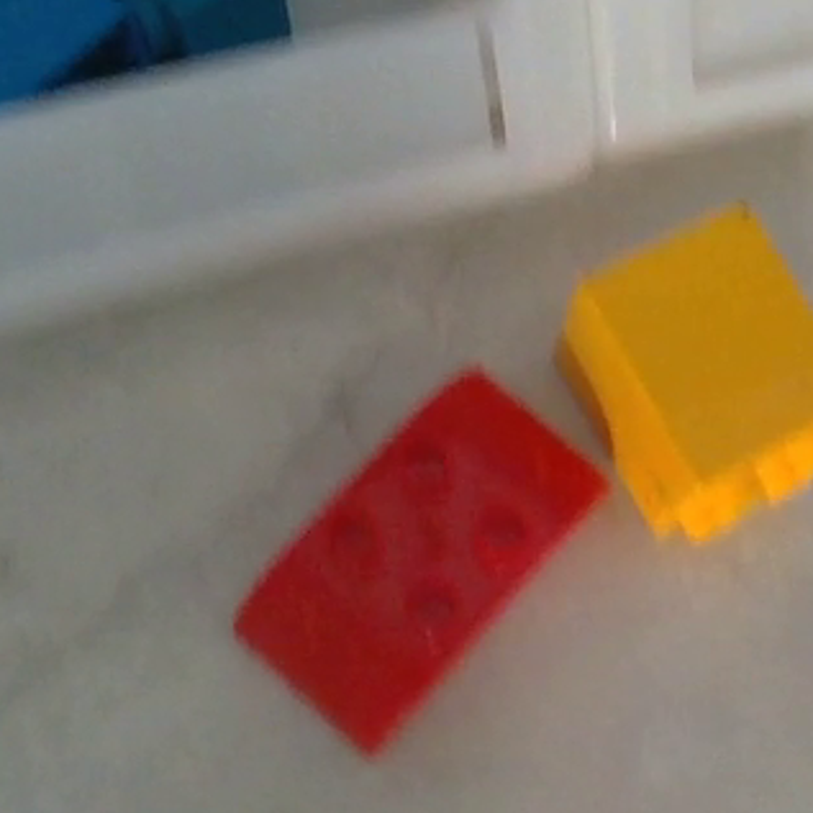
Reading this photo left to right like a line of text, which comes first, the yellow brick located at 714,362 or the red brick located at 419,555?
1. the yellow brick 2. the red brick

2

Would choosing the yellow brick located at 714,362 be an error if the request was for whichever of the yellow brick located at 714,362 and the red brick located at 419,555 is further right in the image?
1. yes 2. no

2

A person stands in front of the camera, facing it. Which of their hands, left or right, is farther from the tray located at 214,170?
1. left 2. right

1

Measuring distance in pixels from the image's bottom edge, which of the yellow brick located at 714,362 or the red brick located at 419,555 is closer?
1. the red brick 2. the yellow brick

1

